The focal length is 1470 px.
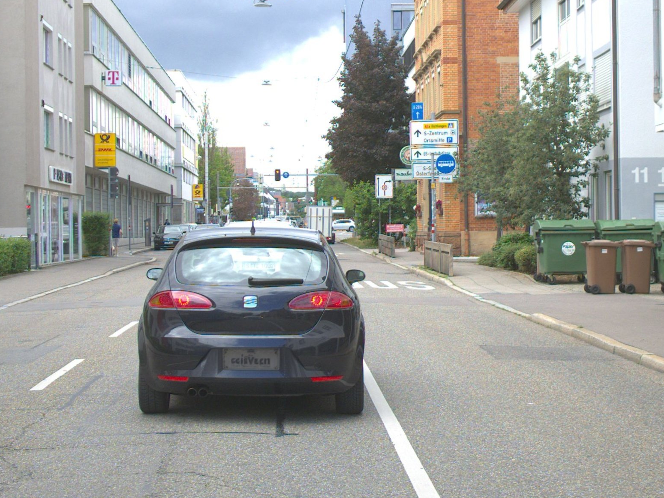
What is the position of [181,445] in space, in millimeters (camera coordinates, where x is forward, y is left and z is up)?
(9948, 1023, -1326)

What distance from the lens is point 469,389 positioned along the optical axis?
13.4 m

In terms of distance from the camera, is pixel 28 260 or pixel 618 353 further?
pixel 28 260

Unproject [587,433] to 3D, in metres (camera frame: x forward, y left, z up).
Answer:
(10.68, -1.85, -1.33)

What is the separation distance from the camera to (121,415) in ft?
37.3

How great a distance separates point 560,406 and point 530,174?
23.9 m

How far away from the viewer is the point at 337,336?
10457mm

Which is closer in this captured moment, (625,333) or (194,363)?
(194,363)

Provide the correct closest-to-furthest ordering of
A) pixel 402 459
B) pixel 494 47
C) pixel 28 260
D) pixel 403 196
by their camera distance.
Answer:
pixel 402 459
pixel 28 260
pixel 494 47
pixel 403 196

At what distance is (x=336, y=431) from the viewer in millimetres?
10554

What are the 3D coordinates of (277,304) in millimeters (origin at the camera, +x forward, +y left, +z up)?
(10552, 388, -397)

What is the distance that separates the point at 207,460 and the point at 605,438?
2.98m

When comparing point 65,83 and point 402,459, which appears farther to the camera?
point 65,83

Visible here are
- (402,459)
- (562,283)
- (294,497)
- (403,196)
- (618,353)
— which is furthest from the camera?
(403,196)

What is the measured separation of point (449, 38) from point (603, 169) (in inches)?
779

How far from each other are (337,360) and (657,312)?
14176 mm

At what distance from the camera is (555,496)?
8.30 metres

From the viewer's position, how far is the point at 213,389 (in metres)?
10.4

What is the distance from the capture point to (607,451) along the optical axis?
984 centimetres

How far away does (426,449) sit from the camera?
983cm

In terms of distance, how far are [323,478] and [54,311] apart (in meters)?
18.5

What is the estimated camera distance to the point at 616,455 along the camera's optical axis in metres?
9.68

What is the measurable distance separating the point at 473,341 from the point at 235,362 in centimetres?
872
